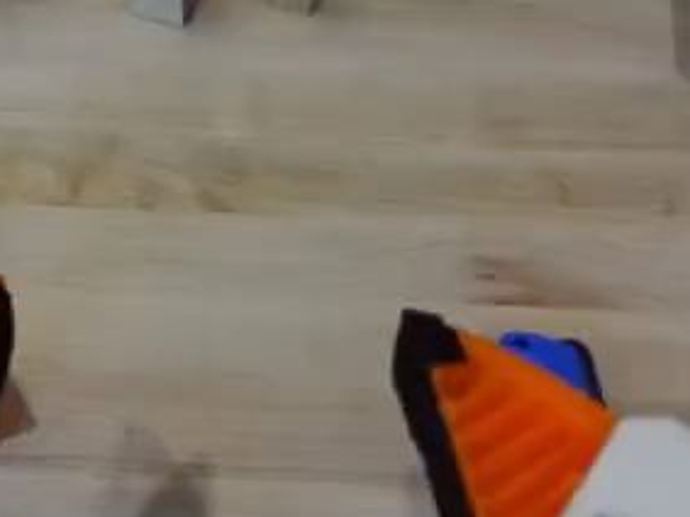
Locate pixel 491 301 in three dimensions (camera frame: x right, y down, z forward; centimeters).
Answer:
(7.0, 2.1, 46.1)

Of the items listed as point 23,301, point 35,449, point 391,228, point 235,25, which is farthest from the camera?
point 235,25

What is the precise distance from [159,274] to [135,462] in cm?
9.5

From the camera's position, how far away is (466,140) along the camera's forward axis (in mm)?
499

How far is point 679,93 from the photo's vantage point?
52.9cm

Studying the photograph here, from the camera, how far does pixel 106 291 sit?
0.434m

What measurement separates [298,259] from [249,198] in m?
0.043

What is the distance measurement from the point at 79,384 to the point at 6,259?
0.254ft

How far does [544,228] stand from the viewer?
48.2cm

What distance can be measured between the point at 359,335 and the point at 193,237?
97 mm

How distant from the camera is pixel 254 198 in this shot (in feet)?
1.531

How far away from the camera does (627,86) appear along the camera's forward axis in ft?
1.729

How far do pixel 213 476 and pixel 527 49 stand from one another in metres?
0.299

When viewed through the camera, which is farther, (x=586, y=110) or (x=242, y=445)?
(x=586, y=110)

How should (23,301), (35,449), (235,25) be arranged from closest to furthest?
1. (35,449)
2. (23,301)
3. (235,25)

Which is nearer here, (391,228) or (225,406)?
(225,406)

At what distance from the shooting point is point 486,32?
53.1 cm

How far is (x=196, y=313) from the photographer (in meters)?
0.436

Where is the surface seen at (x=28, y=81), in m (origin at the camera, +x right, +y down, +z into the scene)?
(-0.176, -0.099, 0.478)

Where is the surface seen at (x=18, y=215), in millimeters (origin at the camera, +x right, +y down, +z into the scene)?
(-169, -22, 444)

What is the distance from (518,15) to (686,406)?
0.771 ft

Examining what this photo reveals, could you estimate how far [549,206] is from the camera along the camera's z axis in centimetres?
48.8

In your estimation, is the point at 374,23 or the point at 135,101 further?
the point at 374,23
